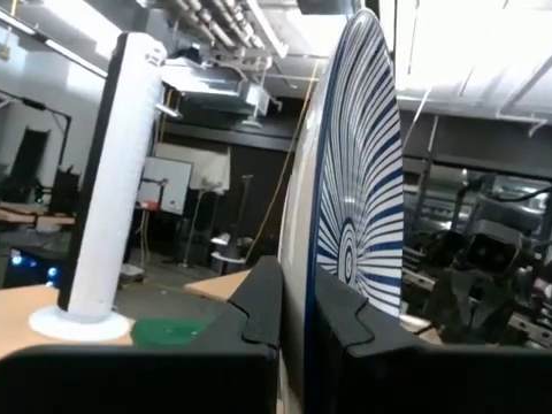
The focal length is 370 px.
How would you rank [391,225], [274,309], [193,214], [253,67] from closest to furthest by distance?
[274,309] < [391,225] < [253,67] < [193,214]

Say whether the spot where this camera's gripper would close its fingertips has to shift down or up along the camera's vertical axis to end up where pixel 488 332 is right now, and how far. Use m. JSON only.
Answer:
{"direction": "down", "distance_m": 0.108}

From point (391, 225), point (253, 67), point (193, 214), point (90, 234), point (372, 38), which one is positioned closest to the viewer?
point (372, 38)

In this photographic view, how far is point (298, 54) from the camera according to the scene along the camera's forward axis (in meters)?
4.04

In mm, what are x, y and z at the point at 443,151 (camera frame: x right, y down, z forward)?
(1991, -666, 4596)

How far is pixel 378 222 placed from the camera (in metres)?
0.16

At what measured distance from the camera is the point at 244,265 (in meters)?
4.25

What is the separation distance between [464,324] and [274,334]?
355mm

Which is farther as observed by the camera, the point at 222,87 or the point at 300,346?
the point at 222,87

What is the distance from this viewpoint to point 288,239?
3.66 inches

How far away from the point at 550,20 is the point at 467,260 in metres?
3.43

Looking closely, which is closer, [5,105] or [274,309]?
[274,309]

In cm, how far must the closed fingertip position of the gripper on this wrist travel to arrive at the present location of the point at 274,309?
3.8

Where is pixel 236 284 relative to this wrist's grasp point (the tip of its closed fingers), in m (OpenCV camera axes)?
(-0.292, 0.540, 2.563)

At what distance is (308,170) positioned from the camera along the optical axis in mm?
86

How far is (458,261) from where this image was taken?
17.13 inches

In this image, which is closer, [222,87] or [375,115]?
[375,115]

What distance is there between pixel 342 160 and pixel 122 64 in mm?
1134

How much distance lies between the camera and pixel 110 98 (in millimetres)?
1077

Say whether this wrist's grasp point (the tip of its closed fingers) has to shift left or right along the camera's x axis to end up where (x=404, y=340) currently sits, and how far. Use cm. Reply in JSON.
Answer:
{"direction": "right", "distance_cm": 1.8}

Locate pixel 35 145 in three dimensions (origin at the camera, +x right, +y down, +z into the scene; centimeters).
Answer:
(-235.4, -60.2, 346.4)

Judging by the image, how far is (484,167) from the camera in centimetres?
453.0

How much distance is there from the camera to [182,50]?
395.6cm

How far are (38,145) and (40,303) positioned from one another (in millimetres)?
2866

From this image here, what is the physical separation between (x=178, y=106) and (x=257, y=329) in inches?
223.78

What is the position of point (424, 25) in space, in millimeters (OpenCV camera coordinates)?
(1208, -1477, 3123)

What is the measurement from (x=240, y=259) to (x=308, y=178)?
4232 mm
